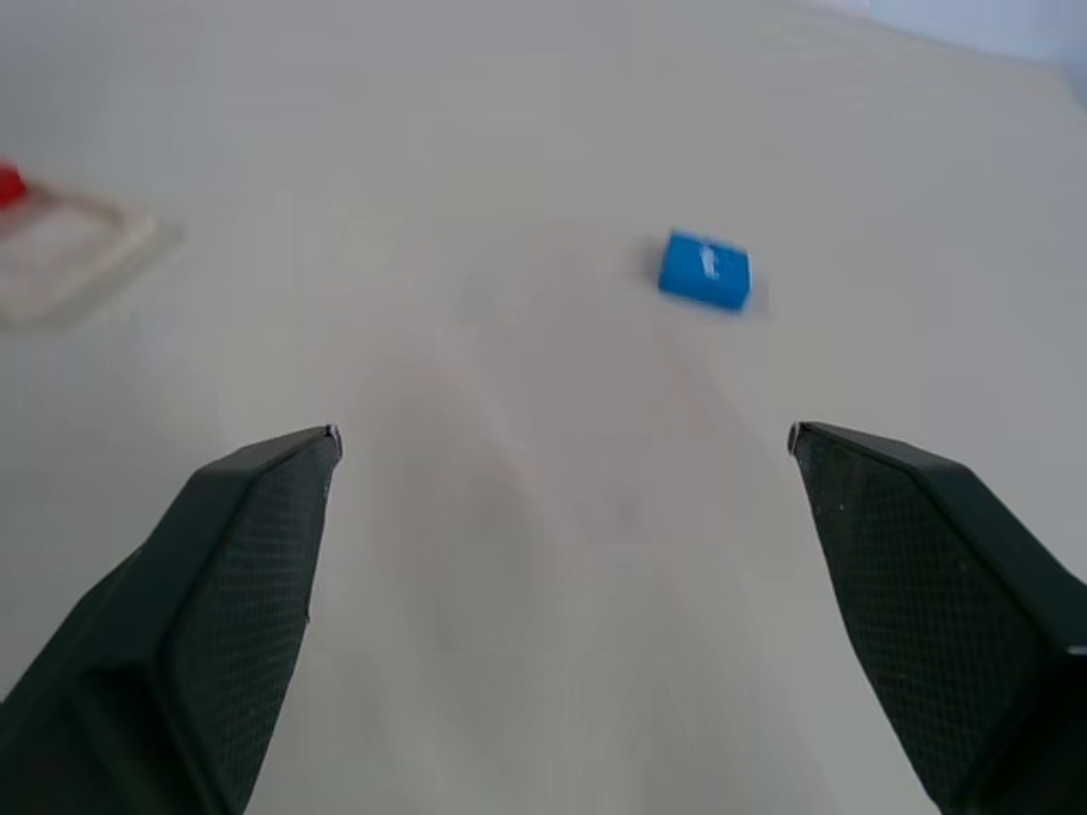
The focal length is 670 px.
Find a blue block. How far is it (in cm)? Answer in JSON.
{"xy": [700, 270], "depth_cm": 23.1}
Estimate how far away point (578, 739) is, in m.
0.133
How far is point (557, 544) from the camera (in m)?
0.164
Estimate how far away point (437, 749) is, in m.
0.126
